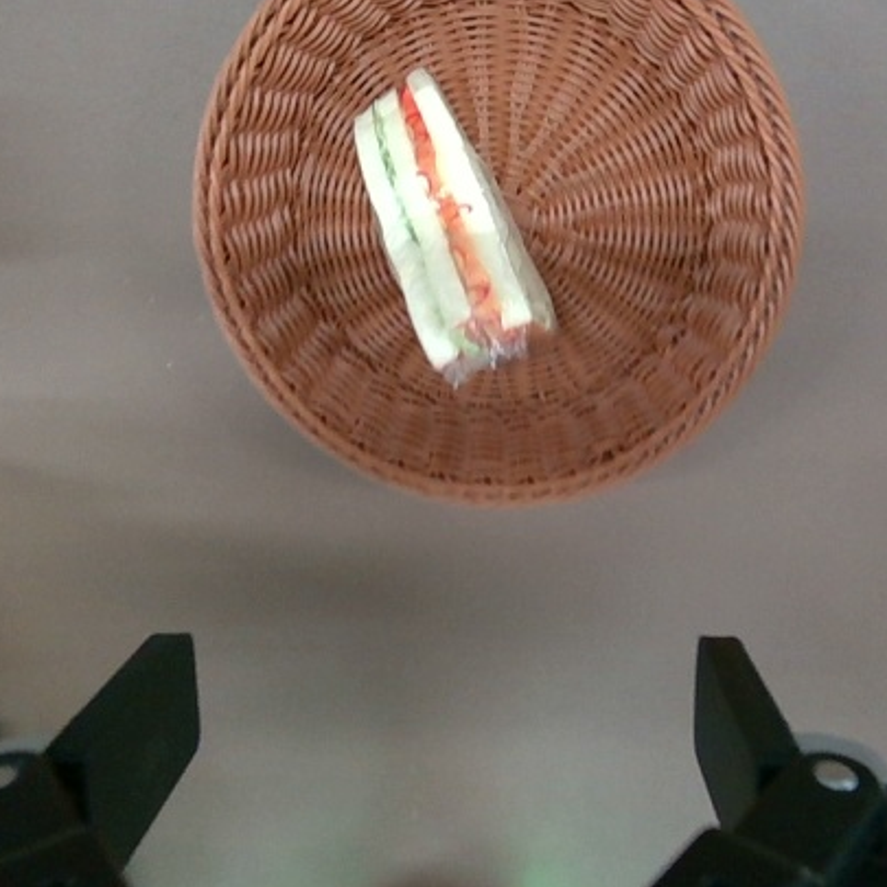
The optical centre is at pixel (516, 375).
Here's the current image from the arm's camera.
Query: The sandwich's position minus the fingertip position, in camera axes x forward, y left, z up, units of centimeters: what is it?
Result: (20.3, 1.6, 11.5)
